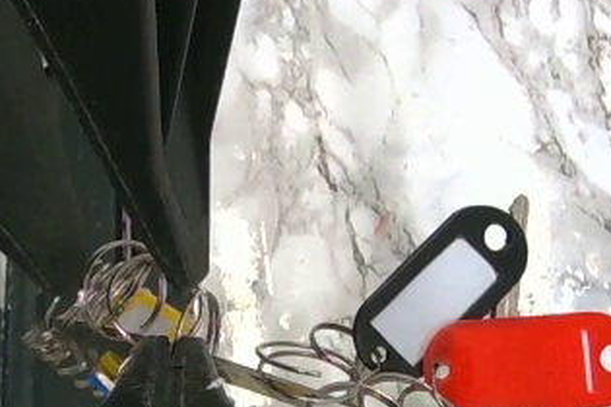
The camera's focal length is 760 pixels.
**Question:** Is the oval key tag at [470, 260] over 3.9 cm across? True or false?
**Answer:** False.

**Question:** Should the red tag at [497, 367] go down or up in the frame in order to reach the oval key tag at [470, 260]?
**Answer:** Up.

